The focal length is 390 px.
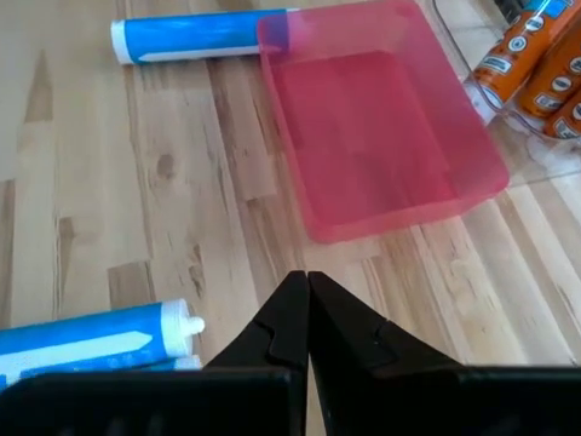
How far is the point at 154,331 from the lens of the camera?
0.994ft

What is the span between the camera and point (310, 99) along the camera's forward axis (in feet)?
1.52

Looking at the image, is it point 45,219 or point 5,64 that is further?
point 5,64

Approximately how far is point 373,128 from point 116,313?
0.33 m

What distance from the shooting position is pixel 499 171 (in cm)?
36.4

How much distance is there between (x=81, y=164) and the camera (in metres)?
0.41

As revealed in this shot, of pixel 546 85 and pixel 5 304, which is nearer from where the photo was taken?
pixel 5 304

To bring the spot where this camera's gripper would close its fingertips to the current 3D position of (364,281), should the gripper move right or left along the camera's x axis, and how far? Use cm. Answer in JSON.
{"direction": "right", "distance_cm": 6.5}

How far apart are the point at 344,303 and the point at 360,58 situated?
1.550 ft

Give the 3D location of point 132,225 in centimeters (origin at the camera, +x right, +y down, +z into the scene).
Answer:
(-15.8, 0.8, 38.7)

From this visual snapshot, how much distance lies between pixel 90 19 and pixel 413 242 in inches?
19.18

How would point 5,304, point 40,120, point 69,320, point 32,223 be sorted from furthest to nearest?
point 40,120 → point 32,223 → point 5,304 → point 69,320

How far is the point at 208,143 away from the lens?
432mm

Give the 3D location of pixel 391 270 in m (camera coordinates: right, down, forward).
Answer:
(0.098, 0.051, 0.387)

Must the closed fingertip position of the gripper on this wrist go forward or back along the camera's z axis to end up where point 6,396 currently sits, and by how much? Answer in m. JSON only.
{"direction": "back", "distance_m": 0.076}

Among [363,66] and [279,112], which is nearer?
[279,112]

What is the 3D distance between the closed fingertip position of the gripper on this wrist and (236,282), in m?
0.27

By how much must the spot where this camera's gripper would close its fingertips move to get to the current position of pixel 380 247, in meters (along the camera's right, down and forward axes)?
(0.083, 0.011, 0.286)

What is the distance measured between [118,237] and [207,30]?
25.4cm

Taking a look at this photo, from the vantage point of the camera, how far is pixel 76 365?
29.3 centimetres

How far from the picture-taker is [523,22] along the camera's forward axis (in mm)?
410

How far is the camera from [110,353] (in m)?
0.29

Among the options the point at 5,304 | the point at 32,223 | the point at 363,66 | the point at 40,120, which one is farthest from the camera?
the point at 363,66

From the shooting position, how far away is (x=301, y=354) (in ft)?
0.21

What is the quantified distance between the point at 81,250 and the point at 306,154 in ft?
0.82

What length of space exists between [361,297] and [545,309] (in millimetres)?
176

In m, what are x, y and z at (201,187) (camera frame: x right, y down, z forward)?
(-0.093, -0.032, 0.409)
